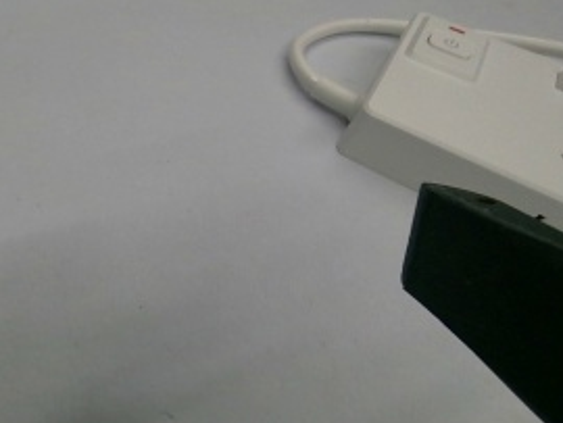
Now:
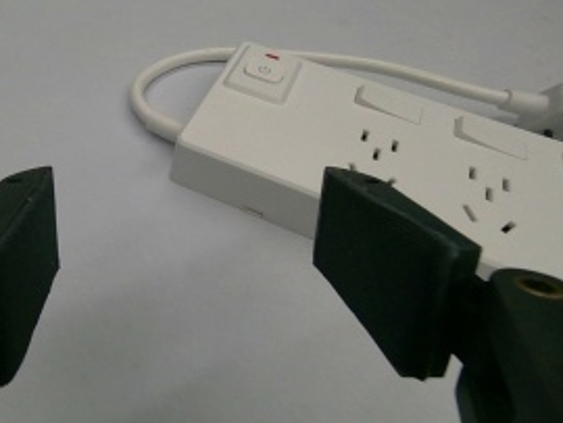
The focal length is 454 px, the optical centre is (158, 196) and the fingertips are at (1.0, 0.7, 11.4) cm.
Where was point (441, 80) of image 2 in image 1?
out of view
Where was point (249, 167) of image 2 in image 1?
[447, 146]
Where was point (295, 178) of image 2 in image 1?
[501, 162]
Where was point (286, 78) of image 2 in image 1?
[476, 54]
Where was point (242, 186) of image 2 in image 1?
[431, 166]
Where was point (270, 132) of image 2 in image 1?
[465, 110]
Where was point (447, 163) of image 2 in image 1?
out of view
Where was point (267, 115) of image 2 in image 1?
[460, 92]
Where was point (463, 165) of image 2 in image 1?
out of view
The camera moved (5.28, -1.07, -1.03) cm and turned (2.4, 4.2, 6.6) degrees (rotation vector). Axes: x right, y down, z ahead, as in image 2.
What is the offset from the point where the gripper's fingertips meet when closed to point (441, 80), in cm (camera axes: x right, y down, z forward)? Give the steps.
In image 1: out of view, so can't triangulate
Depth ~ 22.4 cm
Right of the camera ~ 14.1 cm
Down from the camera ~ -5.8 cm
Offset = (right, down, depth) - fingertips = (14.1, -5.8, 22.4) - (1.0, 0.7, 11.4) = (13.1, -6.5, 11.0) cm
Would closing now pinch that exact spot? no
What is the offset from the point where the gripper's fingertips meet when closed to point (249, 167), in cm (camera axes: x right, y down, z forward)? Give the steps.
In image 1: (447, 146)
Lens distortion: small
With the camera's turn undone = (447, 146) rotated by (-2.4, -4.2, -6.6) degrees = (395, 137)
Parallax in x = 395 - 249 = 146 px
Pixels from centre = 395 - 158 = 237 px
Depth = (focal length * move right - pixels from centre * move ahead) / parallax = (454 * 5.28 - 237 * (-1.03)) / 146 = (2397.12 - (-244.11)) / 146 = 2641.23 / 146 = 18.1 cm
Right of the camera = (x - centre x) * depth / focal length = (249 - 158) * 18.1 / 454 = 3.6 cm
Down from the camera = (y - centre y) * depth / focal length = (167 - 196) * 18.1 / 454 = -1.2 cm
Offset = (right, down, depth) - fingertips = (3.6, -1.2, 18.1) - (1.0, 0.7, 11.4) = (2.6, -1.9, 6.7) cm
Would closing now pinch that exact spot? no
